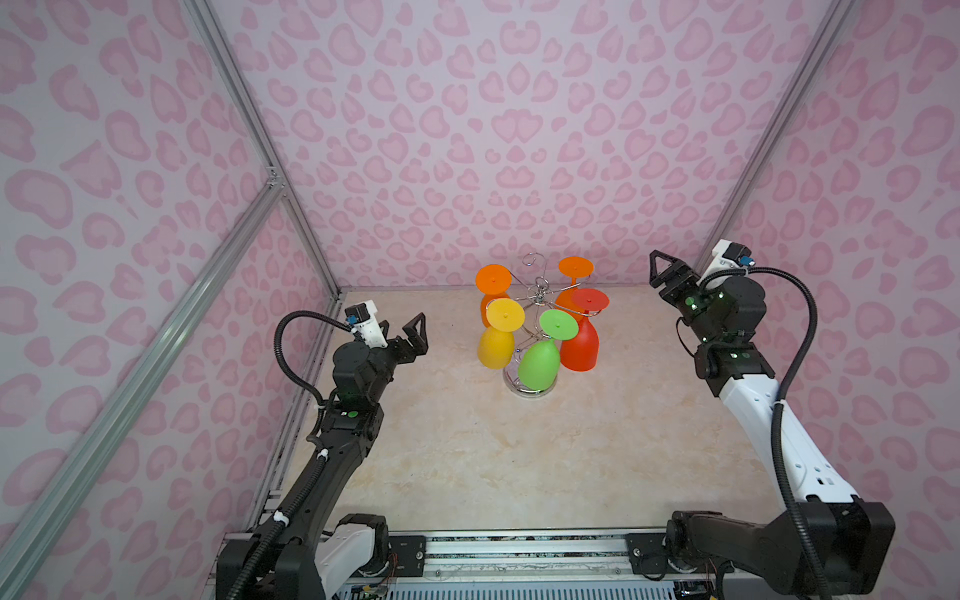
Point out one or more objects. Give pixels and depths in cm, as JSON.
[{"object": "green plastic wine glass", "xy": [558, 326], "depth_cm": 70.1}, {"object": "red plastic wine glass", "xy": [583, 351], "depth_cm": 81.5}, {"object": "yellow plastic wine glass", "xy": [497, 339], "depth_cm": 79.7}]
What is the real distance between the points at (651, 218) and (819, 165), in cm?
37.1
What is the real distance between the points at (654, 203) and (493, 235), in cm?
46.0
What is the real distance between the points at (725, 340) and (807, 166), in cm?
54.2
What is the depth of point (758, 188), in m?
0.960
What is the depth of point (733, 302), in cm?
54.5
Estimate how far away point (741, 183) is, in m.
0.973
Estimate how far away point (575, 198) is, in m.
1.030
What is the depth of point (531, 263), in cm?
82.7
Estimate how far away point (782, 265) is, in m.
0.891
